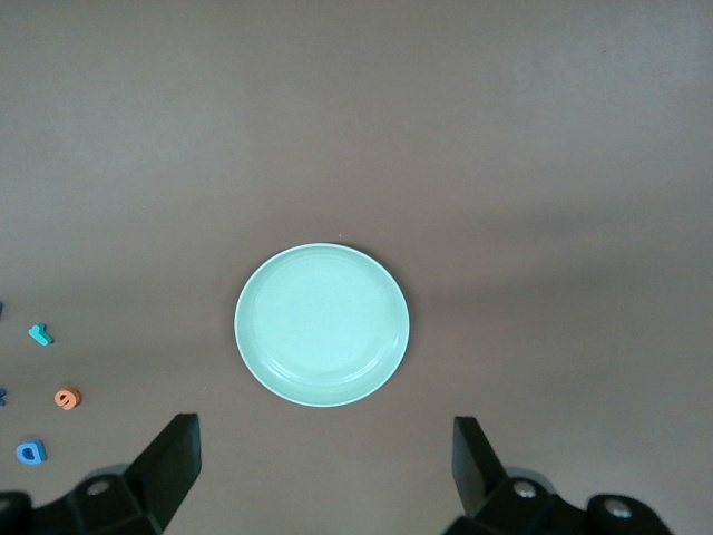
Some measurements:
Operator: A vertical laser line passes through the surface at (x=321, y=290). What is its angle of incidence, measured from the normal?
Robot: About 1 deg
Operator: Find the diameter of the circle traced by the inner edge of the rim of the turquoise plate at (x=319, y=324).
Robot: About 18.6 centimetres
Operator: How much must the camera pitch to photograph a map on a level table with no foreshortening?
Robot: About 14 deg
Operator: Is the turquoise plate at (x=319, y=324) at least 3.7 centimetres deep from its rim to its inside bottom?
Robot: No
